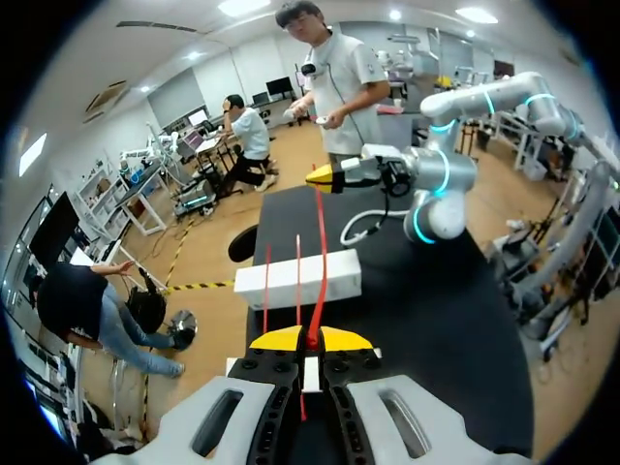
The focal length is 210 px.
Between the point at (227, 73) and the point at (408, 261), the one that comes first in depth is the point at (408, 261).
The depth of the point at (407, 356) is 14 in.
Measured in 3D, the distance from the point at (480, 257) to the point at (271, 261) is 25 in.
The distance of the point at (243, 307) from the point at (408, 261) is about 50 in.
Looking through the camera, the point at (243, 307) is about 55 in away.
